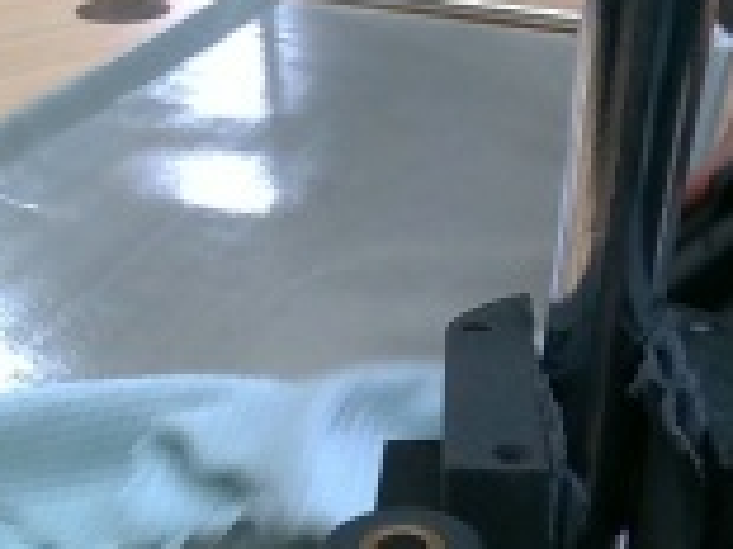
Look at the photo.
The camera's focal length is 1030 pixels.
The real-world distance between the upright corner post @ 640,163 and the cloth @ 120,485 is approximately 17.6 cm.
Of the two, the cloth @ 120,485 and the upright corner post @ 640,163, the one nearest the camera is the upright corner post.
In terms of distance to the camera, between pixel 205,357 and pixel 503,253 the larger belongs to pixel 503,253.
